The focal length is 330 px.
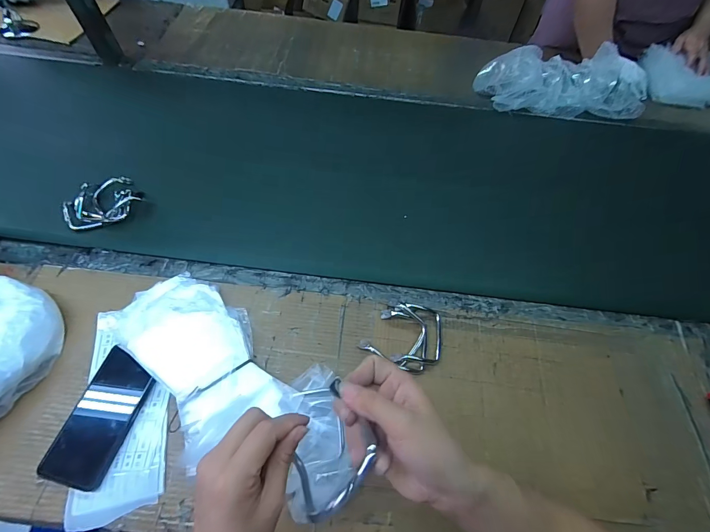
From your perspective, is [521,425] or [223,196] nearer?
[521,425]

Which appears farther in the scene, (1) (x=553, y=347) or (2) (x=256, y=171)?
(2) (x=256, y=171)

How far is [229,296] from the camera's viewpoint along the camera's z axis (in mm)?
522

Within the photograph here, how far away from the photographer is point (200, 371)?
432 mm

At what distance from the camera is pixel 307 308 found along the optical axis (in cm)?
52.2

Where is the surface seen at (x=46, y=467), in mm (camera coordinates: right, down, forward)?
(-374, 244, 397)

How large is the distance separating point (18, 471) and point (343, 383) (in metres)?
0.438

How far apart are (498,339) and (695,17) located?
111.6 cm

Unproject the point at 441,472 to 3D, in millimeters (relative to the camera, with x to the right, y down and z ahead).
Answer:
(63, 152, 240)

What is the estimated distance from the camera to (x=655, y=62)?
0.875m

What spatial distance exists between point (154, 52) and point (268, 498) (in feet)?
3.403

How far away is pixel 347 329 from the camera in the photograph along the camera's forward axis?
20.06 inches

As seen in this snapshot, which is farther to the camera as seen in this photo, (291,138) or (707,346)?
(291,138)

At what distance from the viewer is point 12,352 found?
1.384 ft

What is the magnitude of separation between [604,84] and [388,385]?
0.908 meters

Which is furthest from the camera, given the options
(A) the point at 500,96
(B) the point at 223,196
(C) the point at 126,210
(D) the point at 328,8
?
(D) the point at 328,8

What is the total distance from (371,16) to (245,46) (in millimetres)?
1539

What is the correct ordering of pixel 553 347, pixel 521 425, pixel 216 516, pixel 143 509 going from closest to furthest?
pixel 216 516
pixel 143 509
pixel 521 425
pixel 553 347

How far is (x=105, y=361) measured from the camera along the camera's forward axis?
46.0 centimetres

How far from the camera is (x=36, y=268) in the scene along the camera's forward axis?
1.757 ft

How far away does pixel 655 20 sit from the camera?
87.1cm

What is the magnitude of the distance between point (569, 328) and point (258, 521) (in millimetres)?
509

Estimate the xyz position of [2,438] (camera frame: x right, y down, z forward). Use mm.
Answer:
(-446, 219, 415)
